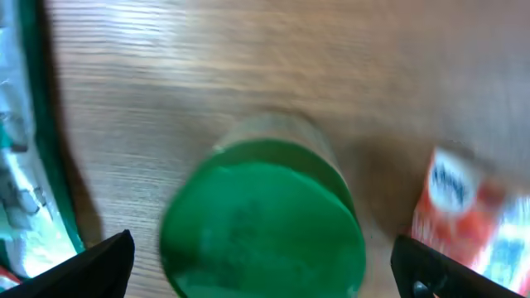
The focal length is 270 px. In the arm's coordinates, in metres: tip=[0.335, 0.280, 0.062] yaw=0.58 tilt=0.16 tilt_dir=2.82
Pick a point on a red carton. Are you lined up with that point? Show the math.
Red carton: pixel (464, 207)
Spot straight below the gripper: (261, 246)
Gap right in the picture ≈ 0.085 m
Gap up in the picture ≈ 0.003 m
Picture right, in the arm's axes = (cos(yaw), sin(yaw)) = (cos(0.58), sin(0.58)) = (0.836, 0.548)
Picture up, in the arm's axes = (-sin(yaw), cos(yaw)) = (-0.548, 0.836)
Move = gap right × picture right + gap up × picture up = 0.085 × (0.836, 0.548) + 0.003 × (-0.548, 0.836) = (0.069, 0.049) m
New position = tip + move = (0.335, 0.280) + (0.069, 0.049) = (0.404, 0.329) m
Distance to move = √(0.069² + 0.049²) = 0.085 m
Lined up (within 0.02 m)? 0.085 ≥ 0.02, so no
